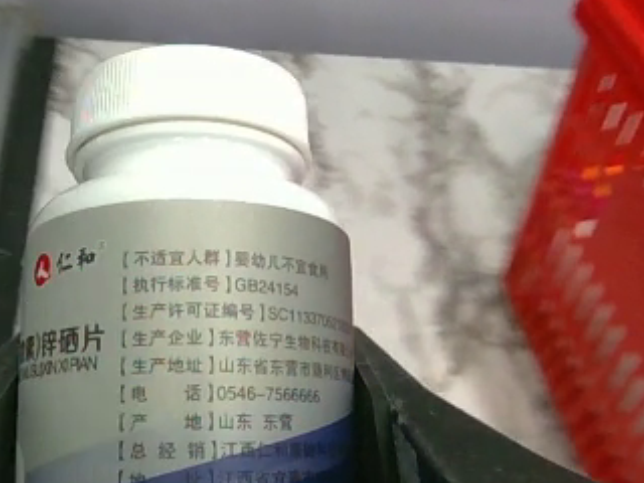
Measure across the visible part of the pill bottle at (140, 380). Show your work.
Real span ≈ 4.5 cm
Endpoints: (21, 380), (351, 380)
Apparent span = 351 − 21 = 330 px
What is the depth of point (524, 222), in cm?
54.0
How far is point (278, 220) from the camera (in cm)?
10.6
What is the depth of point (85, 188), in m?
0.109
